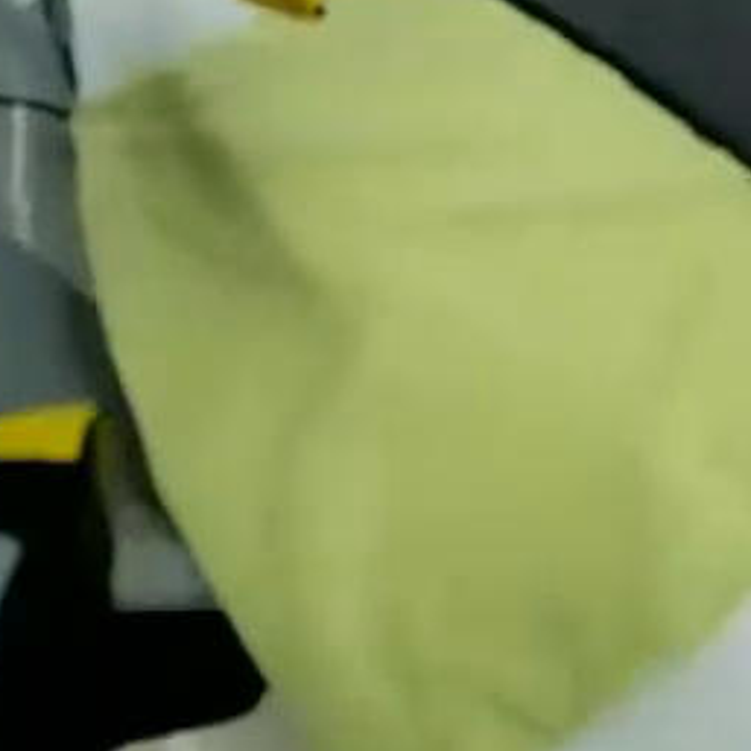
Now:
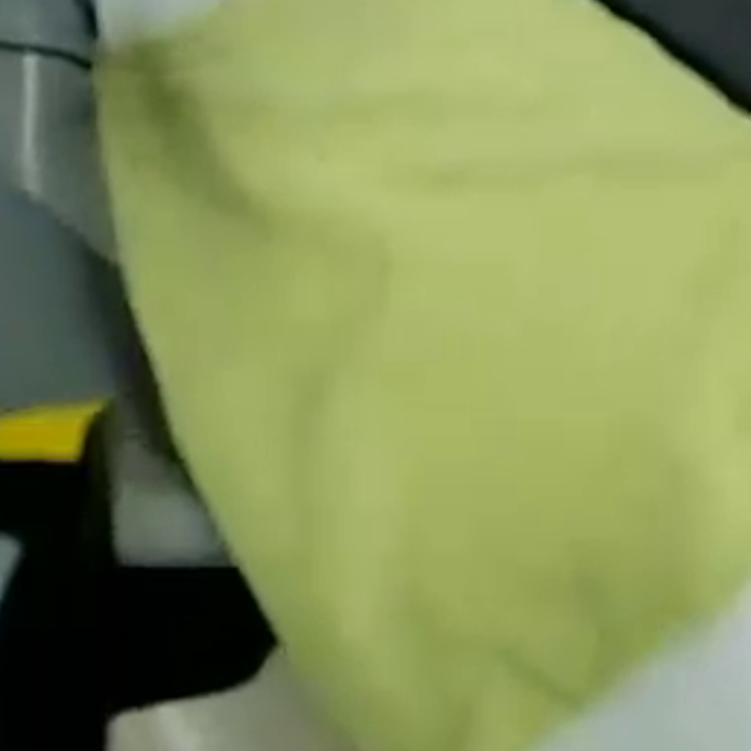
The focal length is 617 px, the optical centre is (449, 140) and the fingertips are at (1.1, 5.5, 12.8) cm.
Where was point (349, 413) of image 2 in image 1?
[326, 454]
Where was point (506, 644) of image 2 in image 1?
[488, 685]
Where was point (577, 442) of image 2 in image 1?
[548, 483]
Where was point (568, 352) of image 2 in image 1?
[539, 394]
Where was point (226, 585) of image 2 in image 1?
[212, 628]
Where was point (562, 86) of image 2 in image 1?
[530, 125]
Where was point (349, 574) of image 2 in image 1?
[330, 609]
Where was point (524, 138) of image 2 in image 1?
[492, 181]
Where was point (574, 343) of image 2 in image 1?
[544, 385]
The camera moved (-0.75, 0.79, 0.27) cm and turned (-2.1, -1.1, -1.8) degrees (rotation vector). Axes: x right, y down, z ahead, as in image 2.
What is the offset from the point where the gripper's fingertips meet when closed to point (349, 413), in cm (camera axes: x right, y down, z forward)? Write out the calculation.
Same point in image 1: (326, 454)
Lens distortion: too large to triangulate
Estimated depth ≈ 17.0 cm
Right of the camera ≈ -3.0 cm
Down from the camera ≈ 8.2 cm
From the fingertips = (right, down, depth) − fingertips = (-3.0, 8.2, 17.0) − (1.1, 5.5, 12.8) = (-4.1, 2.7, 4.2) cm
If I closed now, would that point be between the fingertips? no
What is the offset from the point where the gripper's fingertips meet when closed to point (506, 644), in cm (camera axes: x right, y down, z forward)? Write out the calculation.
Same point in image 1: (488, 685)
Lens distortion: too large to triangulate
Estimated depth ≈ 11.7 cm
Right of the camera ≈ 1.4 cm
Down from the camera ≈ 12.8 cm
From the fingertips = (right, down, depth) − fingertips = (1.4, 12.8, 11.7) − (1.1, 5.5, 12.8) = (0.3, 7.3, -1.1) cm
If I closed now, would that point be between the fingertips? no
